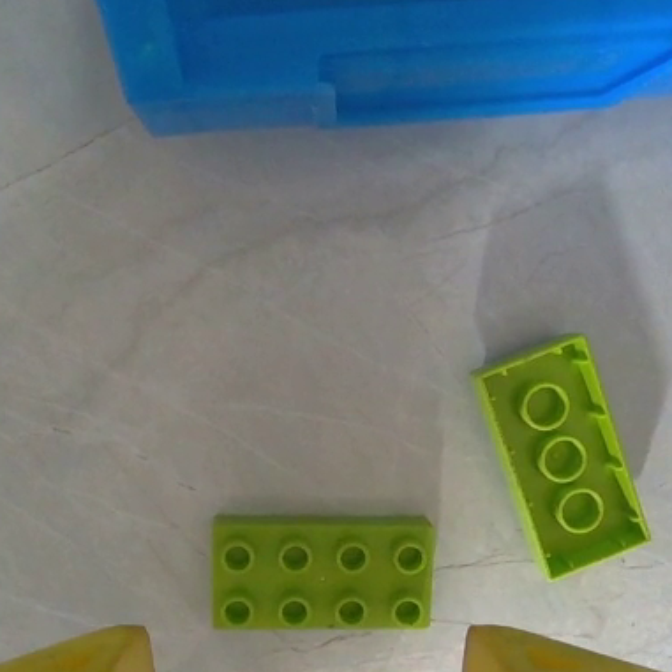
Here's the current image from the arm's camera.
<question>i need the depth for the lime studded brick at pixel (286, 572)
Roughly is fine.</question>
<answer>19 cm</answer>
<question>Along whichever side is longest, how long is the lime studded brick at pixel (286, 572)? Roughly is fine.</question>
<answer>6 cm</answer>
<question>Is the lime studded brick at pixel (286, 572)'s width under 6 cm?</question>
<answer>yes</answer>
